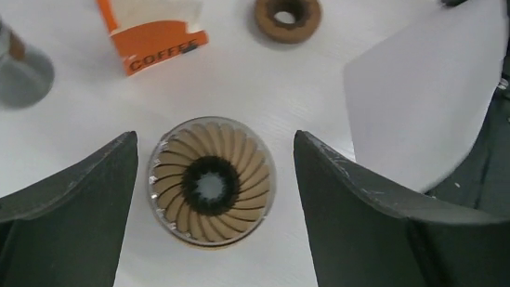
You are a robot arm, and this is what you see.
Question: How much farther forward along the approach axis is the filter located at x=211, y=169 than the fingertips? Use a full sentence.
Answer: Along where the gripper points, the separation between its tips and the filter located at x=211, y=169 is 97 millimetres.

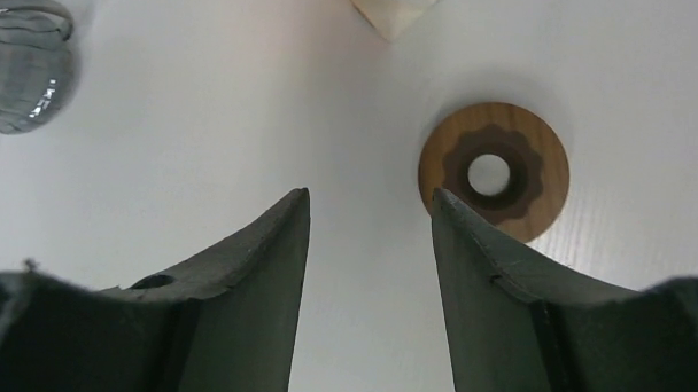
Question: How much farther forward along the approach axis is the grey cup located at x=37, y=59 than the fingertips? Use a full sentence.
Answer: Along where the gripper points, the separation between its tips and the grey cup located at x=37, y=59 is 200 millimetres.

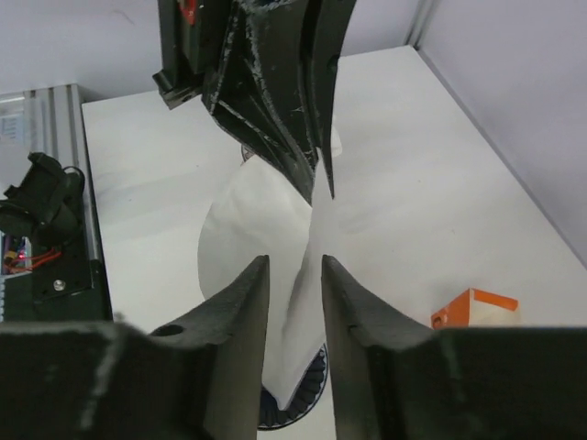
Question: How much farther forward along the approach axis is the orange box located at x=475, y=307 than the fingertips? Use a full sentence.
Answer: Along where the gripper points, the separation between its tips and the orange box located at x=475, y=307 is 92 millimetres.

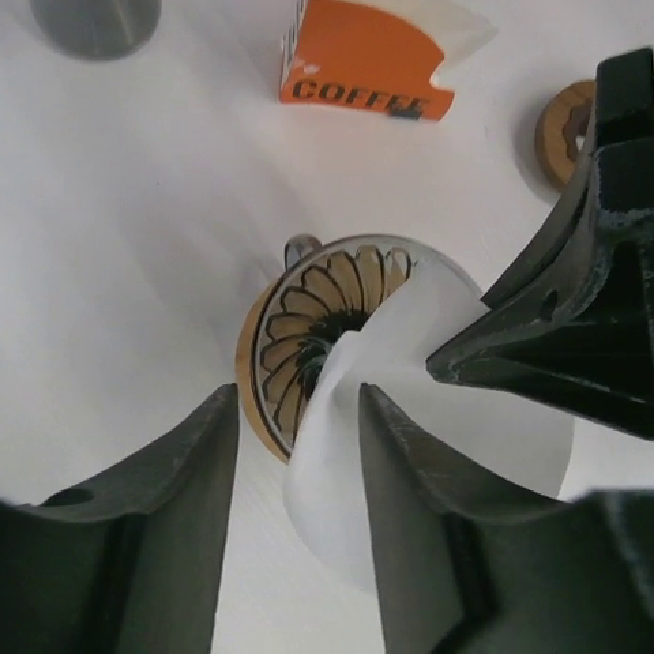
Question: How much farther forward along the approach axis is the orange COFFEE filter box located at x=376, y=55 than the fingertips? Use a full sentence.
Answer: Along where the gripper points, the separation between its tips and the orange COFFEE filter box located at x=376, y=55 is 257 millimetres.

